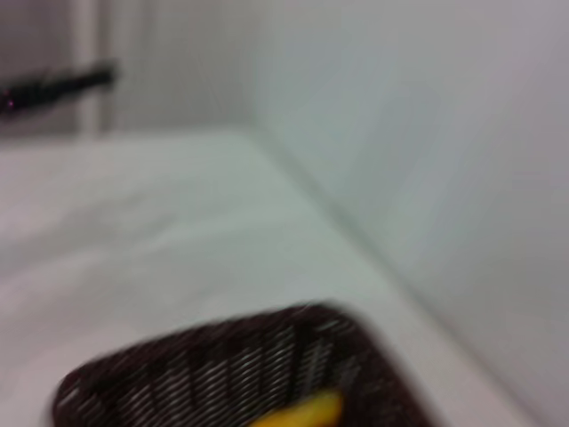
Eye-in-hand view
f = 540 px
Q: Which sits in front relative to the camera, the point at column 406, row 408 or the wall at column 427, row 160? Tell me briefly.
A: Going with the point at column 406, row 408.
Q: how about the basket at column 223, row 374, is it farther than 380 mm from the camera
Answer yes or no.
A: yes
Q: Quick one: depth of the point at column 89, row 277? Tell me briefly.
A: Estimated at 624 mm.
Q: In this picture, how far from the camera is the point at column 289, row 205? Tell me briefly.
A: Depth: 836 mm.
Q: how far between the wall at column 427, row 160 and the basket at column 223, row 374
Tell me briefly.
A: roughly 364 mm
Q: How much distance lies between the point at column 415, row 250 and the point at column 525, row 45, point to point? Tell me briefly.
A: Looks like 290 mm.
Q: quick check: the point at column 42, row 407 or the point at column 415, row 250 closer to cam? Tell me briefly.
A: the point at column 42, row 407
